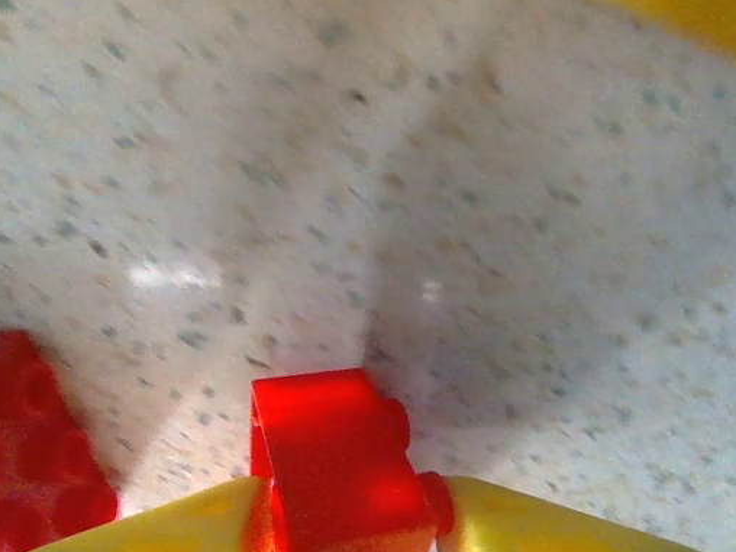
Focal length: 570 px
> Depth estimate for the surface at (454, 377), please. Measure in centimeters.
around 9.7 cm
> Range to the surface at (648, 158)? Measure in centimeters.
around 7.7 cm
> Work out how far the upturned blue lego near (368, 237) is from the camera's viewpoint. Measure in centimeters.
I can't see the upturned blue lego here.
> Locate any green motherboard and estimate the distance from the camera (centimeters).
I don't see any green motherboard in this image.
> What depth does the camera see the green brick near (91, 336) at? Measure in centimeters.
I'd need a view that shows the green brick, and this one doesn't.
